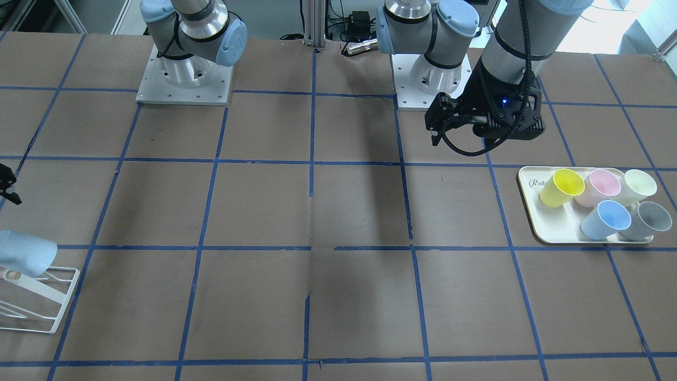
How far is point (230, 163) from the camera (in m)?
0.956
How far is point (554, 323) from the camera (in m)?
0.796
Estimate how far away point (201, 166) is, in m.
0.947
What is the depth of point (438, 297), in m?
0.810
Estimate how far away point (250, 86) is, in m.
1.097
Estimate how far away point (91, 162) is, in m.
0.938
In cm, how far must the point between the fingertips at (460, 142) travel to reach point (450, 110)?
10.1
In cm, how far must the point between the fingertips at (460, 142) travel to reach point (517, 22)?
24.5
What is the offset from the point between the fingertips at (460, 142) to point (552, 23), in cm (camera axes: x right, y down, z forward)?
1.6, -9.1, -24.3
